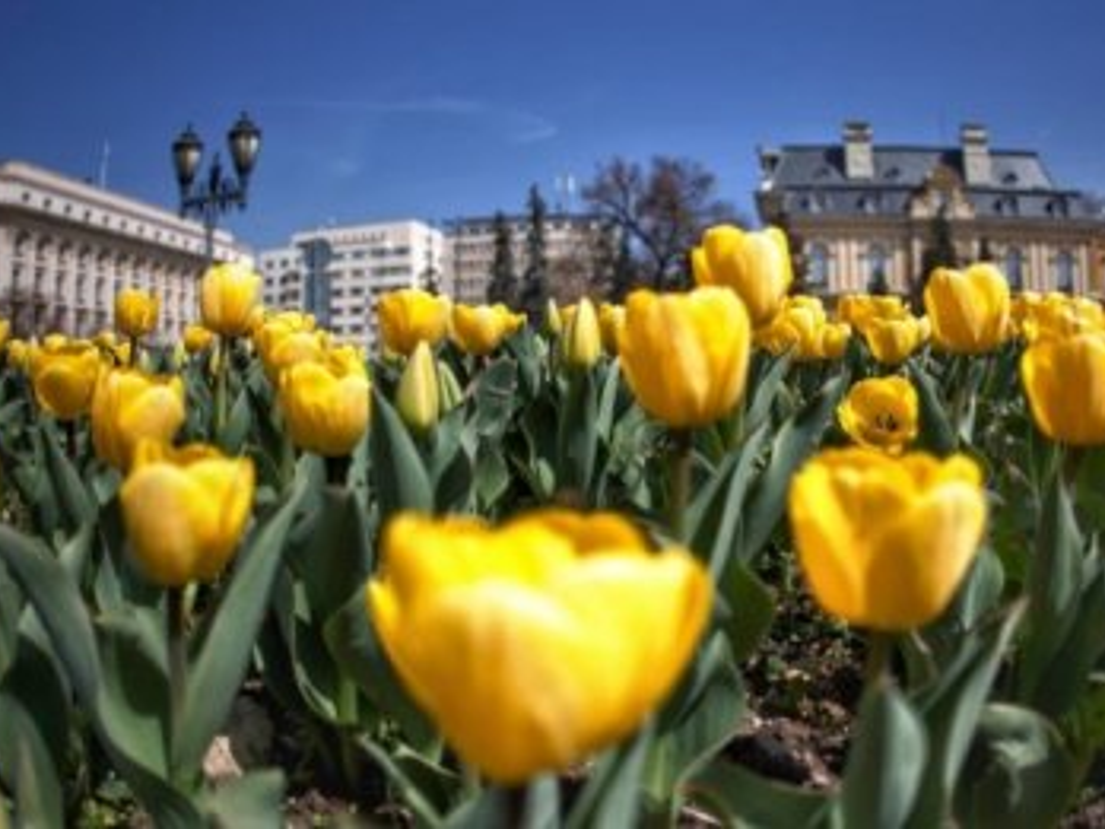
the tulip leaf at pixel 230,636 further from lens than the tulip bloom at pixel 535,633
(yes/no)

Yes.

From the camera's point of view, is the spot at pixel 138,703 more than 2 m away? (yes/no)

No.

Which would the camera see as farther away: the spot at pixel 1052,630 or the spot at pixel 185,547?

The farther one is the spot at pixel 1052,630.

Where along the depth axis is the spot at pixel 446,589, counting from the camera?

About 0.404 m from the camera.

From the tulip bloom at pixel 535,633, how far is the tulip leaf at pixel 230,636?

Best guess: 0.256 m.

